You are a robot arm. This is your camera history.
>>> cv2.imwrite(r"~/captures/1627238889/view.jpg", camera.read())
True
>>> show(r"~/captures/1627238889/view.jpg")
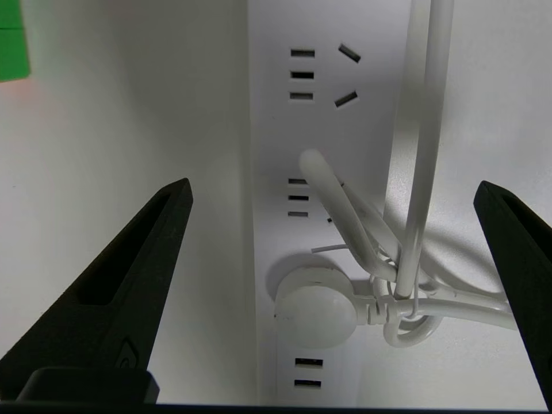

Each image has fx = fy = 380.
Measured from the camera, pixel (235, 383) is 225 mm away.
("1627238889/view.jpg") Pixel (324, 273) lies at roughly 144 mm from the camera.
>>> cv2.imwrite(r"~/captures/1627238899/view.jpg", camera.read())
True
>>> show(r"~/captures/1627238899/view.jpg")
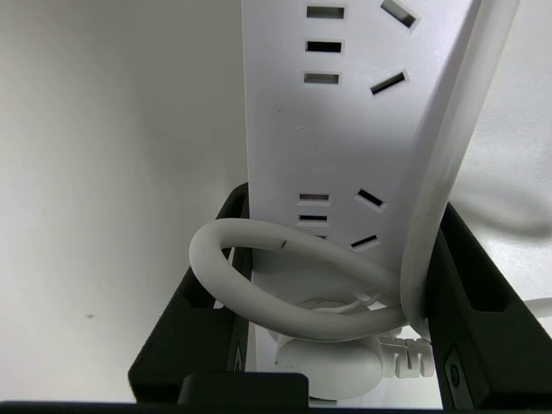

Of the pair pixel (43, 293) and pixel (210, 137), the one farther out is pixel (43, 293).
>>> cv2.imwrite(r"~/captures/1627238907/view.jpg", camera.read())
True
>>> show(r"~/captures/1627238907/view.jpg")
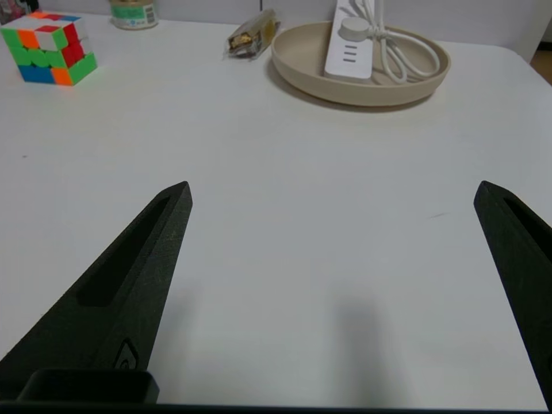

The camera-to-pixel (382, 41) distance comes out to 459 mm.
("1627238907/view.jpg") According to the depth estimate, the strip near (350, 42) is 433 mm from the camera.
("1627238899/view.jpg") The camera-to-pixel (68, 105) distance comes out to 159 mm.
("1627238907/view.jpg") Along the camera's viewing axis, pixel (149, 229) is 104 mm out.
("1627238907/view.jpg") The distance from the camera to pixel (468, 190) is 306 mm.
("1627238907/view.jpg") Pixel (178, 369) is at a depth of 190 mm.
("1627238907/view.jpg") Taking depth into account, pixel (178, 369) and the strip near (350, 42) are 390 mm apart.
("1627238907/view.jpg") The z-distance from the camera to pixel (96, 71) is 444 mm.
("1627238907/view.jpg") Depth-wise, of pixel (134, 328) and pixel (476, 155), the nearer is pixel (134, 328).
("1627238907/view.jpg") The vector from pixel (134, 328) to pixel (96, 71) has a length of 439 mm.
